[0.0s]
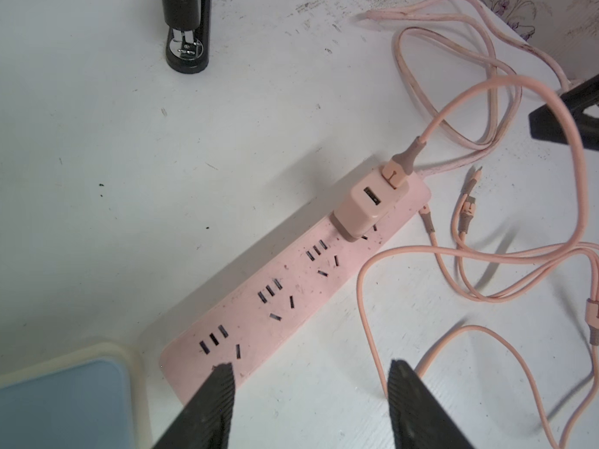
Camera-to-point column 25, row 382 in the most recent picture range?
About 15.1 cm
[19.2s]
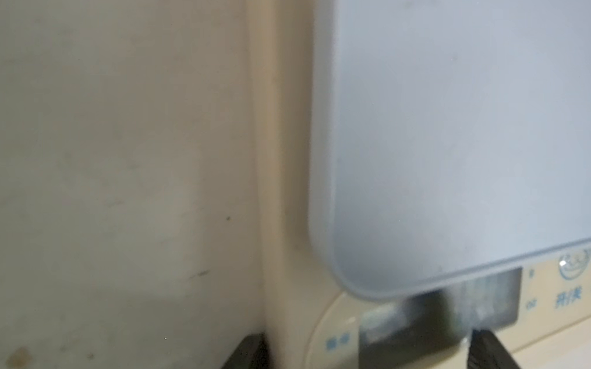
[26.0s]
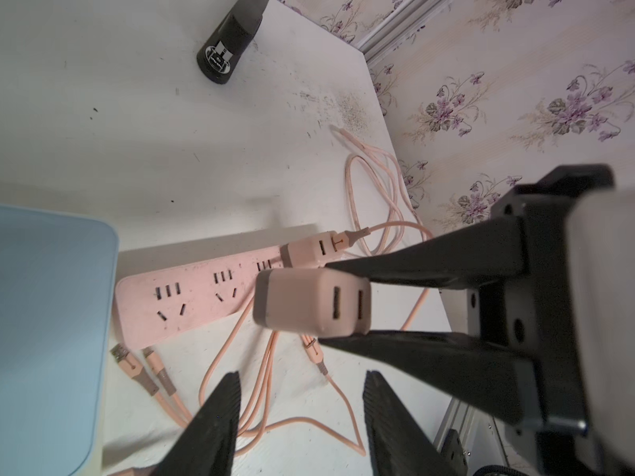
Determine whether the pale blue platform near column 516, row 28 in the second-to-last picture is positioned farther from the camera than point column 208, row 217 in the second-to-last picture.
No
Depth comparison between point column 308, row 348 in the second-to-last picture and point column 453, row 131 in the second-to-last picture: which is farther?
Point column 308, row 348 in the second-to-last picture
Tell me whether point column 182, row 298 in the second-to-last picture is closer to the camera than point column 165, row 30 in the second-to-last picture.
No
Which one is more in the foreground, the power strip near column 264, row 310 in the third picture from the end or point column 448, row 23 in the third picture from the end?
The power strip near column 264, row 310 in the third picture from the end
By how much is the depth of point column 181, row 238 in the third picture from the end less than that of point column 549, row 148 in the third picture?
30.3 cm
